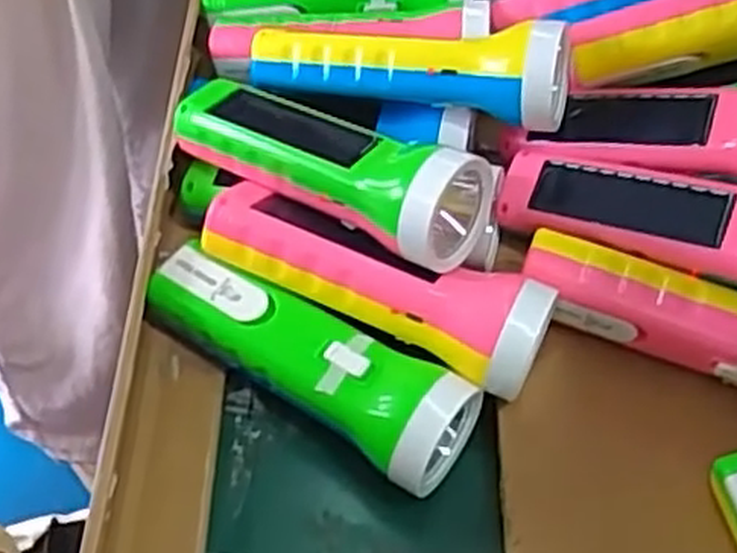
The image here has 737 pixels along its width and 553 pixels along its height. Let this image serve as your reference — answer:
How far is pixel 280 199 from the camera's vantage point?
43.6cm

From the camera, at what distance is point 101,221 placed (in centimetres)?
80.6

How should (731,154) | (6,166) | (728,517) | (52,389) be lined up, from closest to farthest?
(728,517)
(731,154)
(6,166)
(52,389)

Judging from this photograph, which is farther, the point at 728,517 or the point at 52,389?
the point at 52,389

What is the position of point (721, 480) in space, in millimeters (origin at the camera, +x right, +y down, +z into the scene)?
(143, 83, 384)

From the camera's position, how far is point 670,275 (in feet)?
1.383

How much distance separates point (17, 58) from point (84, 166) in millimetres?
108

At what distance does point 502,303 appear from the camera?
0.405 meters

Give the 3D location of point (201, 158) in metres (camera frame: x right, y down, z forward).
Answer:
(-0.084, -0.059, 0.466)

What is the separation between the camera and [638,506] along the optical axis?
1.307 ft

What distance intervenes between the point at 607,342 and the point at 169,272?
0.208 metres

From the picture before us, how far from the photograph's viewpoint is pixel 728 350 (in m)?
0.414

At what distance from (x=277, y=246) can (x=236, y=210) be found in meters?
0.027

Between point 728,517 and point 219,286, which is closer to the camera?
point 728,517

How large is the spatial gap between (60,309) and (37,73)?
0.923 feet

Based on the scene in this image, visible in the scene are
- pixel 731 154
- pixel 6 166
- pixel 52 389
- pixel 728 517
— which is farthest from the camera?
pixel 52 389

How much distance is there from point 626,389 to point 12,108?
52.8 centimetres

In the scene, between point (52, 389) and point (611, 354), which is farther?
point (52, 389)

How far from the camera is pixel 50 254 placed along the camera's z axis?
2.770ft

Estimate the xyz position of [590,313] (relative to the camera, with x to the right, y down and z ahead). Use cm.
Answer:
(10.1, 1.7, 42.6)

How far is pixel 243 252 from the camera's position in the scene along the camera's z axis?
0.431m

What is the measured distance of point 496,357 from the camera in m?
0.390

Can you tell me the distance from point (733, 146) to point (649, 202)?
4.4cm
